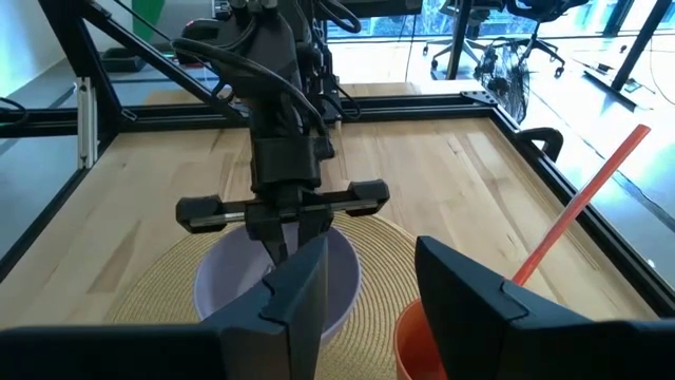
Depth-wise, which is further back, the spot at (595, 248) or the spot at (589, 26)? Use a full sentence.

Of the two, the spot at (595, 248) and the spot at (589, 26), the farther is the spot at (589, 26).

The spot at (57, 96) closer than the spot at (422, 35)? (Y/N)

Y

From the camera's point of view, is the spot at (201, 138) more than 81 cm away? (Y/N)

N

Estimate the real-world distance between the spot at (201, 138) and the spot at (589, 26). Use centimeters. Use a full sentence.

As the crow flies, the spot at (201, 138) to the spot at (589, 26) is 415.5 cm.

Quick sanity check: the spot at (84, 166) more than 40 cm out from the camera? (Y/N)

Y

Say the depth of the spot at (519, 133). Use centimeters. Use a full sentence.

The distance between the lens and the spot at (519, 133) is 58.5 cm.

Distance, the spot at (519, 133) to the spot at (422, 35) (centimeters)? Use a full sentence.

The spot at (519, 133) and the spot at (422, 35) sit about 291.0 cm from each other.

